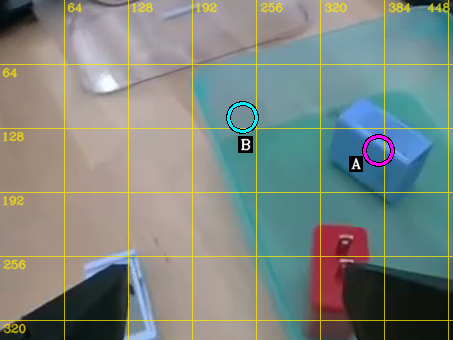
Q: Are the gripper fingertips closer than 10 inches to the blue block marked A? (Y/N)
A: Y
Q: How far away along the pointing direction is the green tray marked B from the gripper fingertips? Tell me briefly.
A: Something like 10.0 inches.
